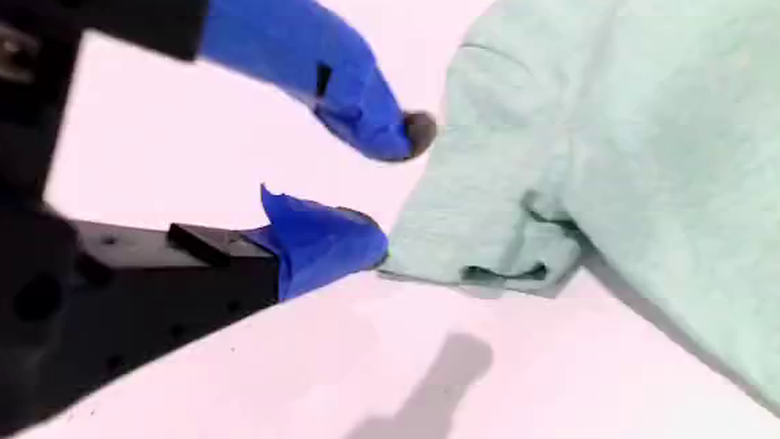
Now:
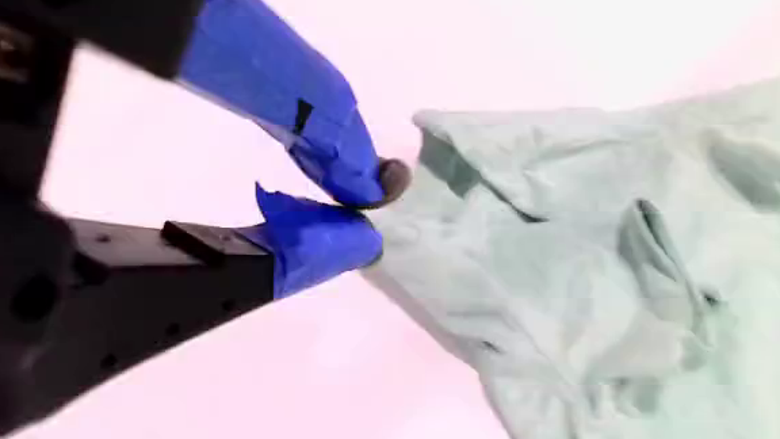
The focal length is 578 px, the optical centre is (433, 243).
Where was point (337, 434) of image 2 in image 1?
out of view
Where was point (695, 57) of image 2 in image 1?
out of view
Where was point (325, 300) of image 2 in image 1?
[405, 312]
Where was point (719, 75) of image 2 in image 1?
out of view
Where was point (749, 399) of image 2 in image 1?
out of view
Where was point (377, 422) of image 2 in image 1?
out of view
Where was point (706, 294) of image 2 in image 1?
out of view
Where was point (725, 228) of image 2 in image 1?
out of view
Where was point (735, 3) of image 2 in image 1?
out of view
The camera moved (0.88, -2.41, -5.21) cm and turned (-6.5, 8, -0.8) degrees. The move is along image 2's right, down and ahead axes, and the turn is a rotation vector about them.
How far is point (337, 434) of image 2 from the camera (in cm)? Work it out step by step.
In image 1: out of view, so can't triangulate
Depth ≈ 21.1 cm
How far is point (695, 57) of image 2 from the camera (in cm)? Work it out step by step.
In image 1: out of view, so can't triangulate
Depth ≈ 24.7 cm
